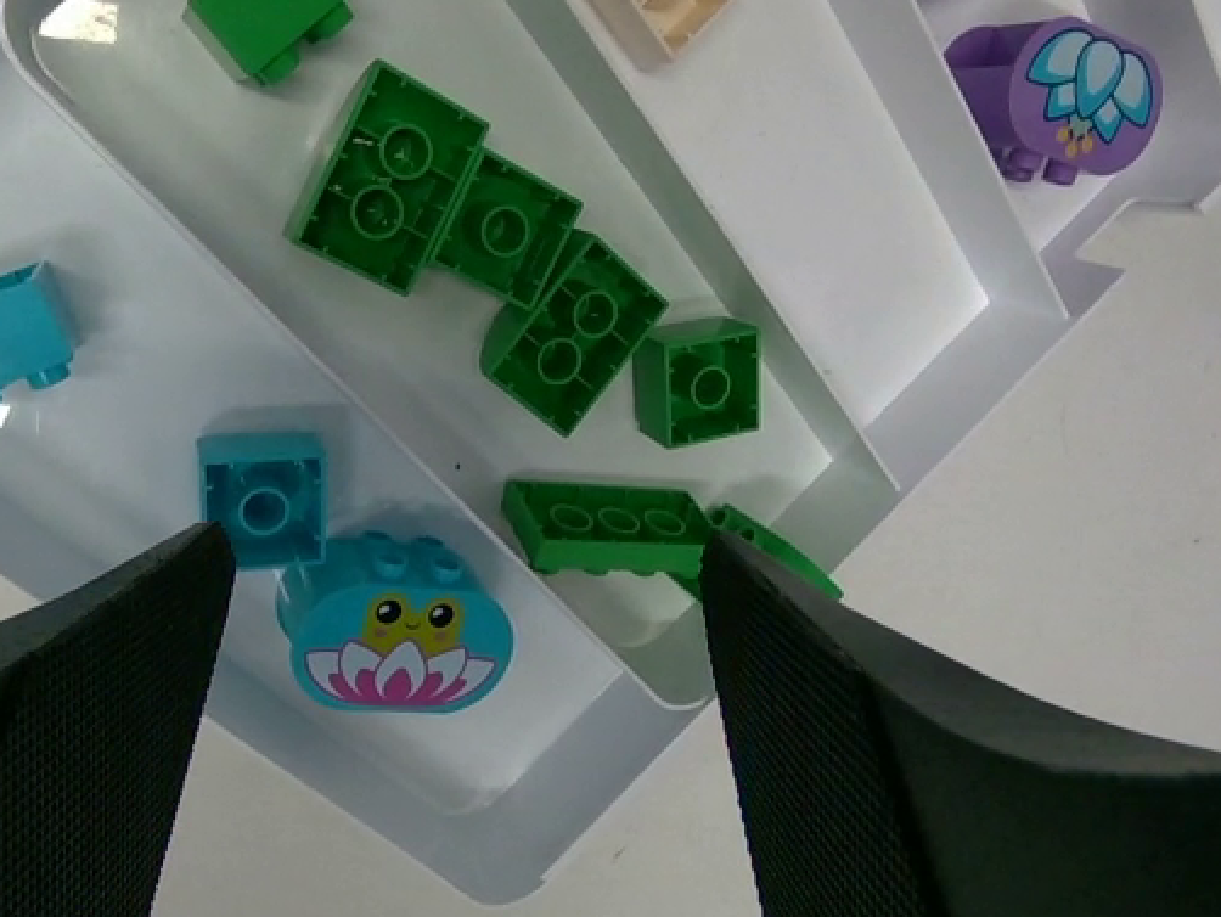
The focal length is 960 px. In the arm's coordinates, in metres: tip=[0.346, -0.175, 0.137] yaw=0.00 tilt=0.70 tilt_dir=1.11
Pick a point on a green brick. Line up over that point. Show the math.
Green brick: pixel (375, 210)
Going straight down, the gripper lands at: (325, 383)
Error right in the image ~ 0.012 m
Error up in the image ~ 0.047 m
Image right, in the arm's axes = (cos(yaw), sin(yaw)) = (cos(0.00), sin(0.00)) = (1.000, 0.000)
Image up, in the arm's axes = (-sin(yaw), cos(yaw)) = (0.000, 1.000)
Move = error right * image right + error up * image up = 0.012 * (1.000, 0.000) + 0.047 * (0.000, 1.000) = (0.012, 0.047) m
Goal = tip + move = (0.346, -0.175) + (0.012, 0.047) = (0.358, -0.128) m
Distance to move = sqrt(0.012**2 + 0.047**2) = 0.049 m
Lined up before moving (within 0.02 m)? 0.049 >= 0.02, so no
